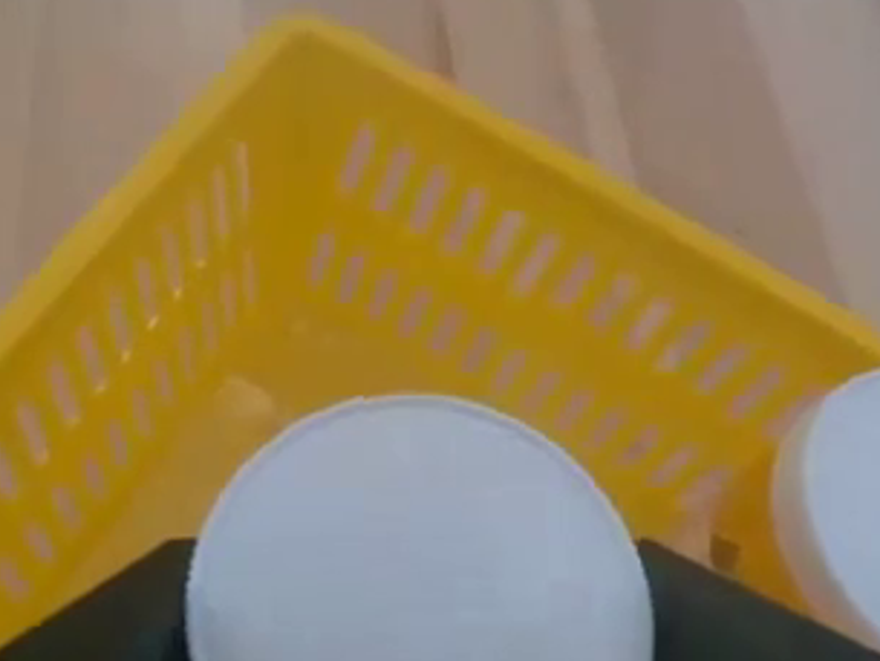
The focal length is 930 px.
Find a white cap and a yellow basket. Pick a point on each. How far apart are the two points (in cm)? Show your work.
White cap: pixel (422, 596), depth ≈ 8.8 cm
Yellow basket: pixel (353, 241), depth ≈ 16.8 cm
Difference across the image ≈ 5.2 cm
Depth difference = 16.8 - 8.8 = 8.0 cm
Total distance = sqrt(difference across the image^2 + depth difference^2) = sqrt(5.2^2 + 8.0^2) = 9.5 cm
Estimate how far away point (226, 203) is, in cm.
15.1
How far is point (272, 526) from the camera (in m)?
0.09
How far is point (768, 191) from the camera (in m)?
0.23
